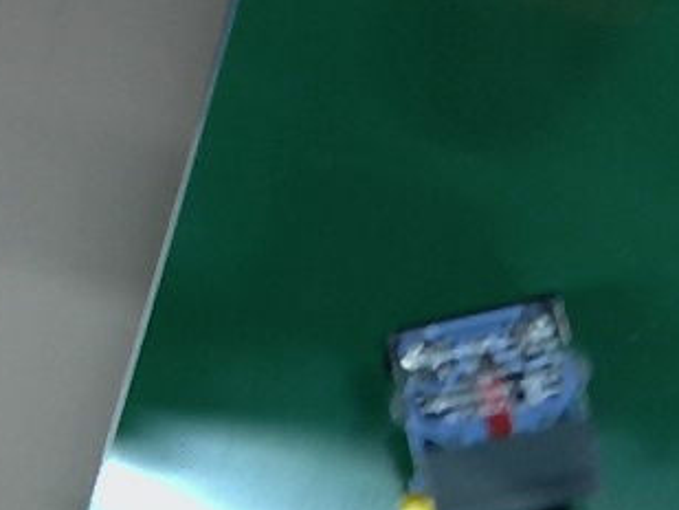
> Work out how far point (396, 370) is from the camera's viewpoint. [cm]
20.1
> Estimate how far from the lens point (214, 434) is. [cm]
20.9
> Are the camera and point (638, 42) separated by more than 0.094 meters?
yes
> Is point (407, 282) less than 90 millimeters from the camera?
no
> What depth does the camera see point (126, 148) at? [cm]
28.5
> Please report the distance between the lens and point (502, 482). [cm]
19.4
